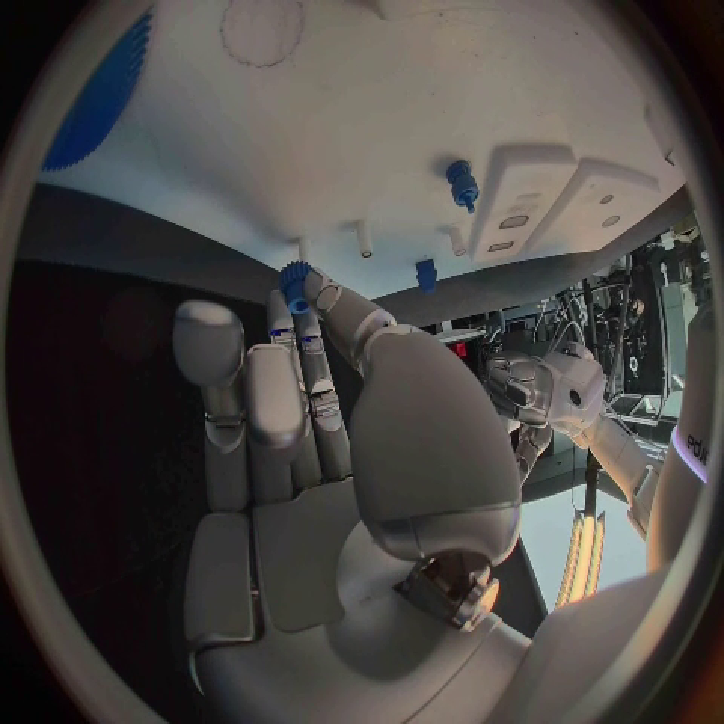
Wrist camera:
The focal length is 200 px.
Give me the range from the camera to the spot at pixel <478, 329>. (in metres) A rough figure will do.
From where the picture was taken, the spot at pixel <478, 329> is about 1.43m away.

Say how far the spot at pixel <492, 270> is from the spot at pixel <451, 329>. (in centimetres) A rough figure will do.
As the crow flies, the spot at pixel <492, 270> to the spot at pixel <451, 329> is 137cm.

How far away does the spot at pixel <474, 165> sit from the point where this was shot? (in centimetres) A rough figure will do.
Measured from the camera, the spot at pixel <474, 165> is 8cm away.

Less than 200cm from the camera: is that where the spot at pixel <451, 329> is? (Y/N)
Y

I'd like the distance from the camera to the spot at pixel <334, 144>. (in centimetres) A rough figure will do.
In camera coordinates, the spot at pixel <334, 144> has a depth of 7cm.

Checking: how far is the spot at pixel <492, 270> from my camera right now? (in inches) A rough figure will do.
The estimated depth of the spot at pixel <492, 270> from the camera is 9in.

